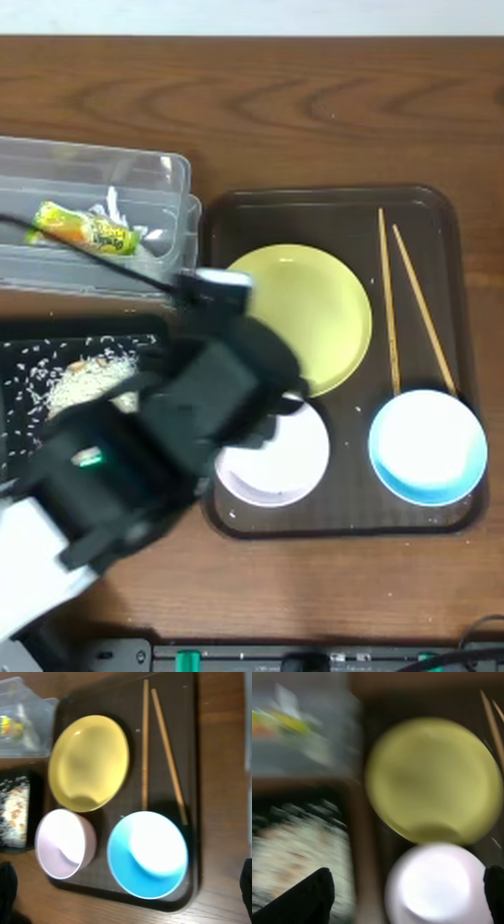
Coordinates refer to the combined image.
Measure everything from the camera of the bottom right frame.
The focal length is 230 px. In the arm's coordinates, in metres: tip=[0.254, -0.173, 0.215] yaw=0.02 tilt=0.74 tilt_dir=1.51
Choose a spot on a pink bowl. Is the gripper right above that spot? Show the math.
Pink bowl: pixel (437, 886)
Spot straight below the gripper: (392, 868)
Offset right in the picture ≈ 0.058 m
Offset up in the picture ≈ -0.021 m
Picture right, in the arm's axes = (cos(yaw), sin(yaw)) = (cos(0.02), sin(0.02)) = (1.000, 0.020)
Picture up, in the arm's axes = (-sin(yaw), cos(yaw)) = (-0.020, 1.000)
Move = offset right × picture right + offset up × picture up = 0.058 × (1.000, 0.020) + (-0.021) × (-0.020, 1.000) = (0.058, -0.020) m
New position = tip + move = (0.254, -0.173) + (0.058, -0.020) = (0.312, -0.193) m
Length of the move = √(0.058² + (-0.020)²) = 0.061 m
Lined up (within 0.02 m)? 0.061 ≥ 0.02, so no
